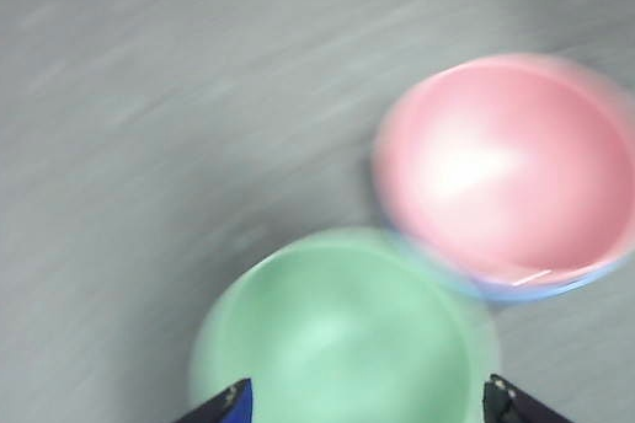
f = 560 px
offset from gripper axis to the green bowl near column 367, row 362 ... 0.002 m to the left / 0.104 m down.
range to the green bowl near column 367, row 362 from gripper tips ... 0.232 m.
